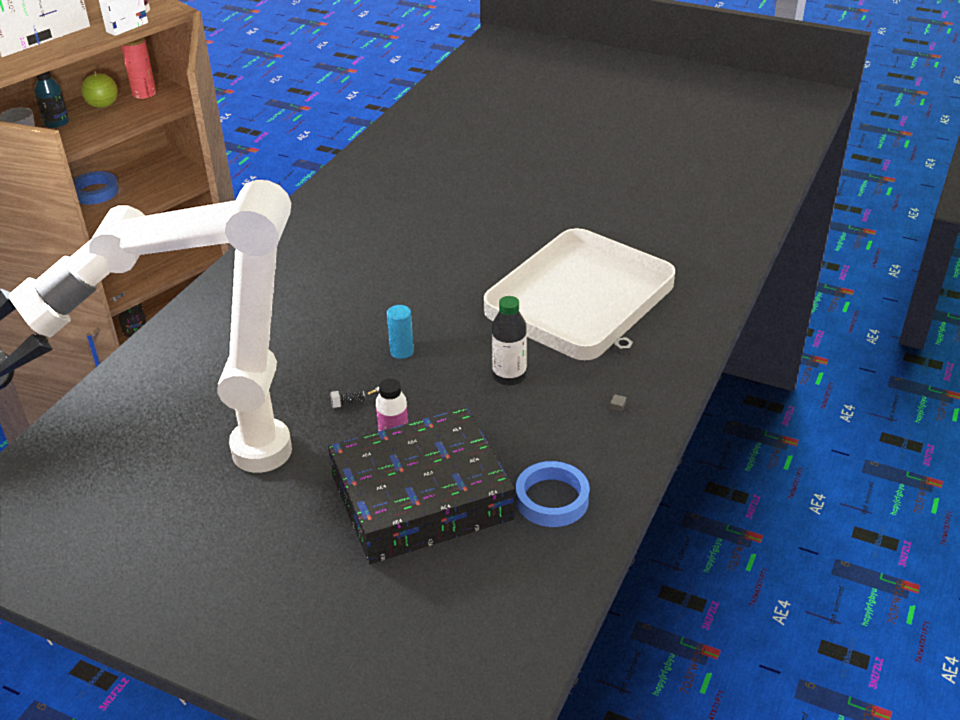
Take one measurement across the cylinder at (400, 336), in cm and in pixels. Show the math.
Actual span ≈ 8.5 cm
Endpoints: (398, 305), (402, 358)
Span in pixels = √((402 - 398)² + (358 - 305)²) = 53 px
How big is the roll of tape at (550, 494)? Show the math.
Actual span ≈ 9.6 cm
Endpoints: (516, 494), (588, 494)
Span in pixels = 588 - 516 = 72 px
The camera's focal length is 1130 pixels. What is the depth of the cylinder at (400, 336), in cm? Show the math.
Distance = focal length · actual span / span in pixels = 1130 · 8.5 / 53 = 181.2 cm
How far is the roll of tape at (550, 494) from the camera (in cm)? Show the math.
Distance = focal length · actual span / span in pixels = 1130 · 9.6 / 72 = 150.7 cm
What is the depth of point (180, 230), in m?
1.412
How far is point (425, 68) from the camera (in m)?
4.533
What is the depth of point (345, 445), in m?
1.531
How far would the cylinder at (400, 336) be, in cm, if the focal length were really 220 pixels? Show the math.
Distance = focal length · actual span / span in pixels = 220 · 8.5 / 53 = 35.3 cm
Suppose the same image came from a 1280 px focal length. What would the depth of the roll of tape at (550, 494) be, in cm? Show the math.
Distance = focal length · actual span / span in pixels = 1280 · 9.6 / 72 = 170.7 cm
